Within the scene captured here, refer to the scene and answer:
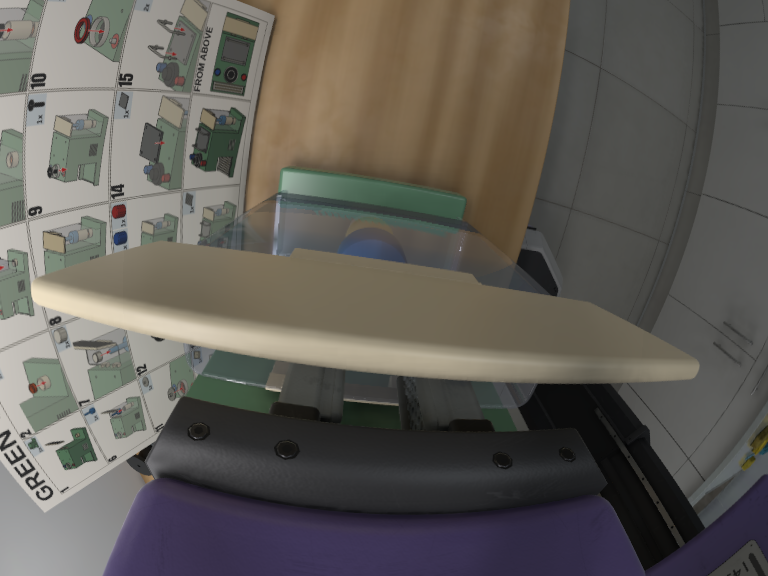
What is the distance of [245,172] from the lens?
28.6 centimetres

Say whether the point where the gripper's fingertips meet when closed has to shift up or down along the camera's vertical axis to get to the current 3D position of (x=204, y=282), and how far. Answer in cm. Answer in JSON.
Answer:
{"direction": "up", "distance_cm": 1.6}

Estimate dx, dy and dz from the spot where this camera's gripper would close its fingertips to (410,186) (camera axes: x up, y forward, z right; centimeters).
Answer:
(10.4, 12.9, 2.9)

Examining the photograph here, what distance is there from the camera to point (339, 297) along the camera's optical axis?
0.231 feet

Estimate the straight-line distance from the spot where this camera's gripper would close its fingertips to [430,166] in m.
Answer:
0.205

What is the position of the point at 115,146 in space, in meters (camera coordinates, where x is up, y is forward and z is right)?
(0.098, 0.162, -0.186)

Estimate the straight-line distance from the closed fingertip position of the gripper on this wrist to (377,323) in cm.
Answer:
9.4

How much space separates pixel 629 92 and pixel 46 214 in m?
1.640

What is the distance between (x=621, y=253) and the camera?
122.6 cm

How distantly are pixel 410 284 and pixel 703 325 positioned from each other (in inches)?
62.31

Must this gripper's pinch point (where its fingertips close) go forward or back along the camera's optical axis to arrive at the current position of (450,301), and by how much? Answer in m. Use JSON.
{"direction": "back", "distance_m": 0.070}

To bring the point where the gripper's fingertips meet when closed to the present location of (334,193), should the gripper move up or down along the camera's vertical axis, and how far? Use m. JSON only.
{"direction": "up", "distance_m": 0.097}

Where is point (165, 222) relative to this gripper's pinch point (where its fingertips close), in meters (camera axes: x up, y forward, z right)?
(0.069, 0.074, -0.173)

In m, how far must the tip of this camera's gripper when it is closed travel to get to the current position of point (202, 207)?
0.205

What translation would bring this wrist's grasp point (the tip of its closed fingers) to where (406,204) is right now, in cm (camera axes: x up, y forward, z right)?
(8.9, 13.4, 2.5)

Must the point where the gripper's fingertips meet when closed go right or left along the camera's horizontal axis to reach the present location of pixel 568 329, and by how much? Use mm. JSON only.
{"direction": "right", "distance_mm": 52}

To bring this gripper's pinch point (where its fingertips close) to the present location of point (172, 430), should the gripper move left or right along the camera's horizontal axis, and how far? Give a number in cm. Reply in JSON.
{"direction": "left", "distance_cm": 3.5}

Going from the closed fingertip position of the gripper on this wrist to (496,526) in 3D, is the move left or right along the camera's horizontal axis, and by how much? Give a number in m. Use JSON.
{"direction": "right", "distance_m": 0.025}

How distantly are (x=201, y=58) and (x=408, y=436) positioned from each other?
287mm

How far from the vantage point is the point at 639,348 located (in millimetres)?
67
